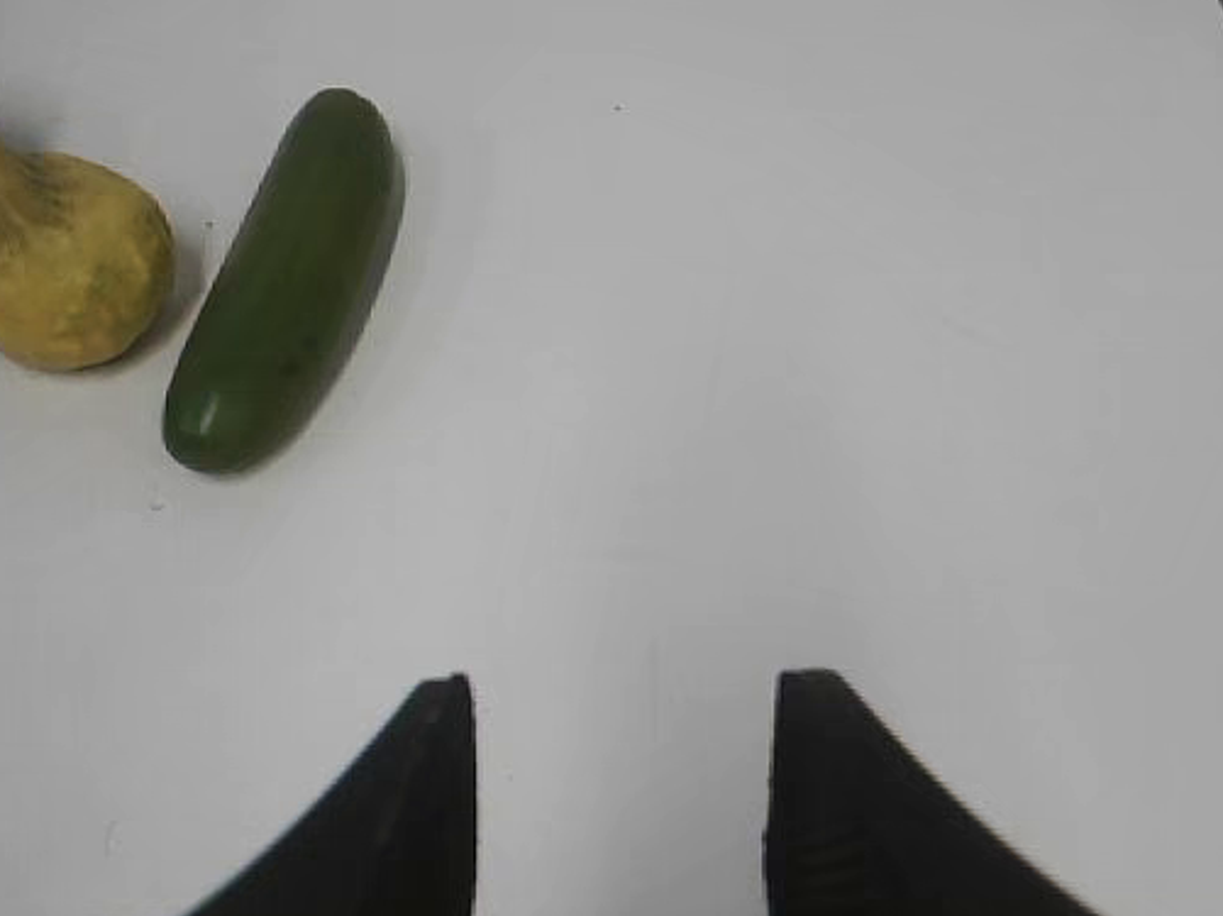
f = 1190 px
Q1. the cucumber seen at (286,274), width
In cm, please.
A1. About 5.5 centimeters, judging by the image.

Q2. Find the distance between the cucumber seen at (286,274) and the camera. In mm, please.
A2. 417 millimeters from the camera.

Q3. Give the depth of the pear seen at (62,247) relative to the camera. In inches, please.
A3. About 15.6 inches.

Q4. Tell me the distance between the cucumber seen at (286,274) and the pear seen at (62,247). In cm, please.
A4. Estimated: 7.0 centimeters.

